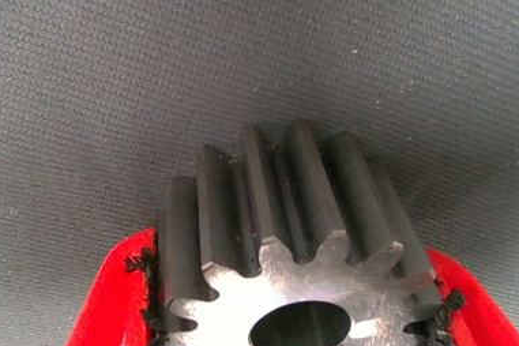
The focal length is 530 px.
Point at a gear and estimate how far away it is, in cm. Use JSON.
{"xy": [297, 269], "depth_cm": 7.0}
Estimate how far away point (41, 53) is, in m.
0.075
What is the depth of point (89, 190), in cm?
9.0
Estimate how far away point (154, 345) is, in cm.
7.4
